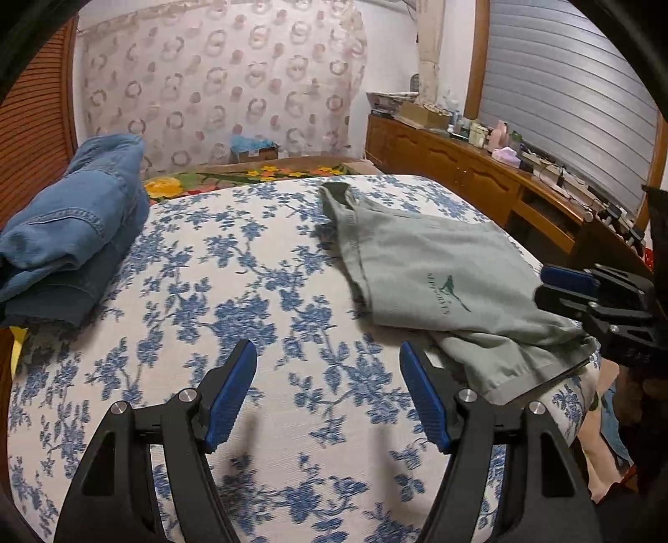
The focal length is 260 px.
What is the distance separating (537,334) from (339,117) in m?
2.104

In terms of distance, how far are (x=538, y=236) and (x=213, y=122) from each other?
2175 mm

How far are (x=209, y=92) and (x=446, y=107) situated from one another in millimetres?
1724

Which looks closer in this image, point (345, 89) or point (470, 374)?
point (470, 374)

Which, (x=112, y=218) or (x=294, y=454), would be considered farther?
(x=112, y=218)

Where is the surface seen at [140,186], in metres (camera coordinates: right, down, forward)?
(-0.249, -0.127, 0.261)

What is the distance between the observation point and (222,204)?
0.320 metres

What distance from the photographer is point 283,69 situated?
1382 millimetres

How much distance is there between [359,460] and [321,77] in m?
2.148

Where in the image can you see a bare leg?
(593, 451)

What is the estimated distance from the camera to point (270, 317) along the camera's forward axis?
0.619 feet

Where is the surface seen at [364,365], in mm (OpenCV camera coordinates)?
(24, 55, 164)

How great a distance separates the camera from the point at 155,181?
3.319 ft

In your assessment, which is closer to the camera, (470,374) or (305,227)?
(470,374)

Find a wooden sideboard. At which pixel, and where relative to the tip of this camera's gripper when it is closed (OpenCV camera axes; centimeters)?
(480, 167), offset (82.9, -65.1, 98.8)

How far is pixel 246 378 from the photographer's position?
100 mm

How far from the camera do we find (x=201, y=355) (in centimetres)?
15.8

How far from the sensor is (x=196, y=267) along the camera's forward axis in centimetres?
22.3

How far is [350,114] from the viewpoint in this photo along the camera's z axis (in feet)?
5.837
